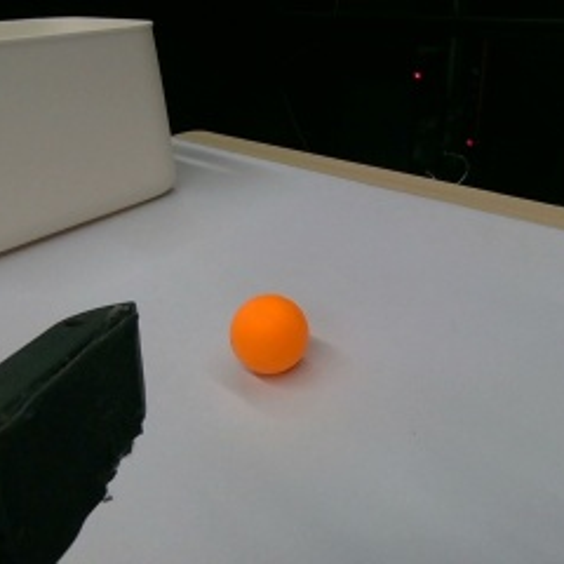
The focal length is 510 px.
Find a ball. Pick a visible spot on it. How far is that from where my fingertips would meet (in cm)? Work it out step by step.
Where the fingertips would meet: pixel (379, 321), depth ≈ 11.2 cm
Ball: pixel (269, 337), depth ≈ 24.4 cm
Ahead = object depth - fingertip depth = 24.4 - 11.2 = 13.2 cm
Right of the fingertips ≈ -4.2 cm
Down from the fingertips ≈ 1.7 cm
Distance = sqrt(ahead^2 + right^2 + down^2) = sqrt(13.2^2 + (-4.2)^2 + 1.7^2) = 14.0 cm
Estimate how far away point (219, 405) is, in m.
0.243
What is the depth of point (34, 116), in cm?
36.8
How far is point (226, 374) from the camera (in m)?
0.263
